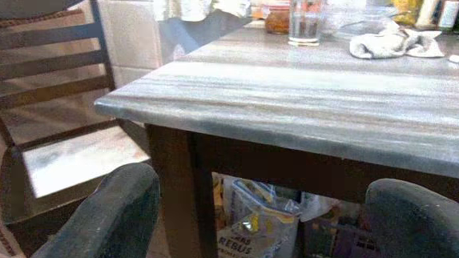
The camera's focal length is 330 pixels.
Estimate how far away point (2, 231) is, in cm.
102.3
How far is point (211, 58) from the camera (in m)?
0.543
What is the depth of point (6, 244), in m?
1.042
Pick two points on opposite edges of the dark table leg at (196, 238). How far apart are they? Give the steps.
Real size ≈ 7.8 cm
Edges: (168, 244), (215, 235)
Size in pixels = √((215 − 168)² + (244 − 235)²) = 48 px
